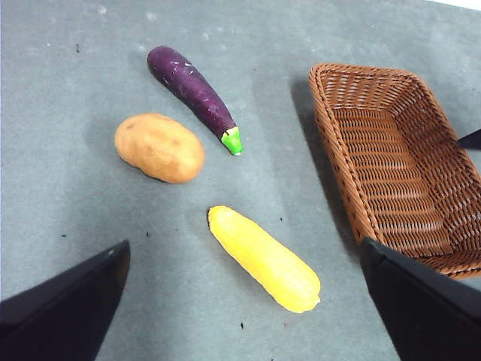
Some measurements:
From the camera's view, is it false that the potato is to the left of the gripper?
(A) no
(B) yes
(A) no
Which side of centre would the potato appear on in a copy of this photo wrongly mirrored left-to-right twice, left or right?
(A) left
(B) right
(A) left
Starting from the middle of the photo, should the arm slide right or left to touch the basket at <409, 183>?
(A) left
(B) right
(B) right
